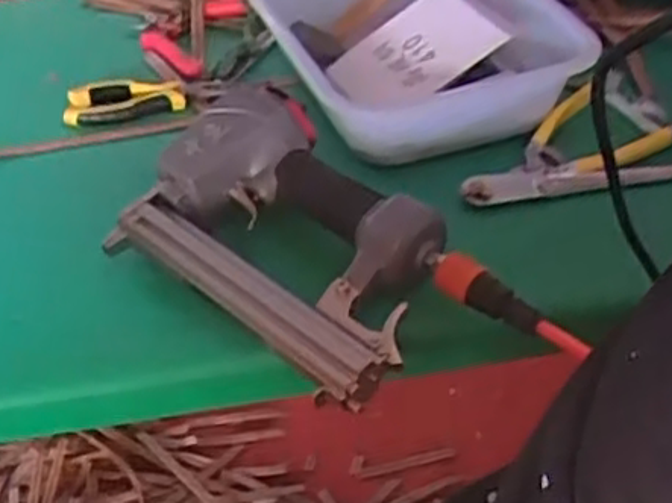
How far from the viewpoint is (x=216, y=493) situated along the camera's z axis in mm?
1006

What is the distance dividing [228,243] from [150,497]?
526 millimetres

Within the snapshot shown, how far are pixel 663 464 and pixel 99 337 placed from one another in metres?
0.391

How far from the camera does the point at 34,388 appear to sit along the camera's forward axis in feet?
1.787

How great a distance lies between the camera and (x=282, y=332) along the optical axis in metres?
0.514

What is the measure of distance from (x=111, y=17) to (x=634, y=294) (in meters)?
0.475

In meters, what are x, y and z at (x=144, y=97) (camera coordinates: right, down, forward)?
(-0.144, -0.116, 0.706)

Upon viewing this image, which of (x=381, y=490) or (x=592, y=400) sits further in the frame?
(x=381, y=490)

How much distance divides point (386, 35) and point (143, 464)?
1.861 feet

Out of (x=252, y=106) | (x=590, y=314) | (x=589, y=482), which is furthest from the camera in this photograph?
(x=252, y=106)

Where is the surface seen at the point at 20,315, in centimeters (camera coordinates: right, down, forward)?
(-19.6, 4.0, 57.8)

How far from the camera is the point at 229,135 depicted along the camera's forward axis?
595 millimetres

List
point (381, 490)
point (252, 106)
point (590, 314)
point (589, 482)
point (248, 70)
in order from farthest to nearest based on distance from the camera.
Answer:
point (381, 490)
point (248, 70)
point (252, 106)
point (590, 314)
point (589, 482)

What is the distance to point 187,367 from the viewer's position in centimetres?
54.9

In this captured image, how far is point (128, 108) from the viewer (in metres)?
0.702

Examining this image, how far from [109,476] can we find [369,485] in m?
0.285

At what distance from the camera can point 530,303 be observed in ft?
1.724

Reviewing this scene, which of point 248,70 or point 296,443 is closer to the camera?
point 248,70

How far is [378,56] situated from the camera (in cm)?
68.3

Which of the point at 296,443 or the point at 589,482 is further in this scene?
the point at 296,443

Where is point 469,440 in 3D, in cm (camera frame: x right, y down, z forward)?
(14.5, 20.5, 103.0)

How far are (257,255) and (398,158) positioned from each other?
5.11 inches

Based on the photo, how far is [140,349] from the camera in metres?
0.554
